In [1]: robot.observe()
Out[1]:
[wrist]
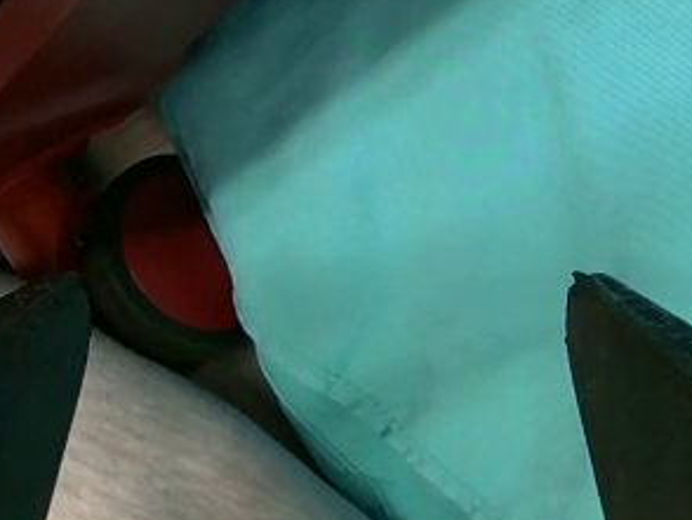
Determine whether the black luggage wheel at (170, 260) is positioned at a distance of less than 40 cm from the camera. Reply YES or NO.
YES

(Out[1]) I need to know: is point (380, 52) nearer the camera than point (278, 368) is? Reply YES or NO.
YES

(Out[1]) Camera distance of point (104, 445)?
About 21.2 cm

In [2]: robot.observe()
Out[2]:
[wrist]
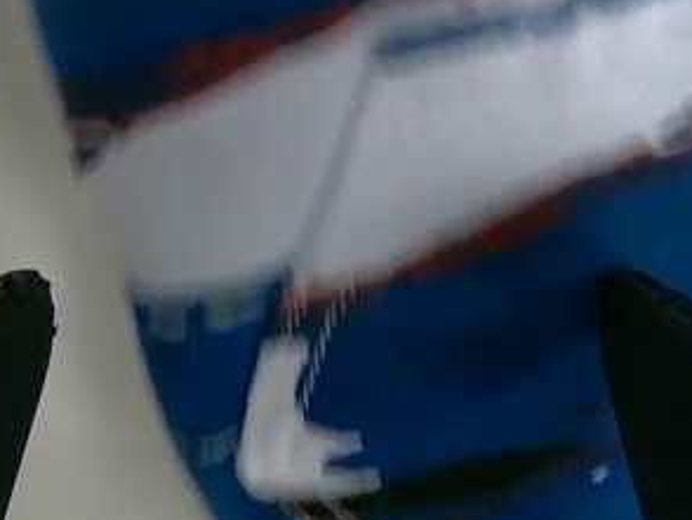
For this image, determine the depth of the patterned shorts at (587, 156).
About 13.4 cm

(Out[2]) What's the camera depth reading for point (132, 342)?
About 19.3 cm

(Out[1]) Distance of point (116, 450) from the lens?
About 21.3 cm

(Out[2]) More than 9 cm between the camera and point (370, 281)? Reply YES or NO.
YES

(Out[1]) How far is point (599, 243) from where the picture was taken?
About 18.3 cm

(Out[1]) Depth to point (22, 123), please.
About 16.5 cm

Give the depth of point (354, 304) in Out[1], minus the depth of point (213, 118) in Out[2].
8.8 cm

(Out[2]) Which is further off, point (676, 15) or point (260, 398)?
Point (260, 398)

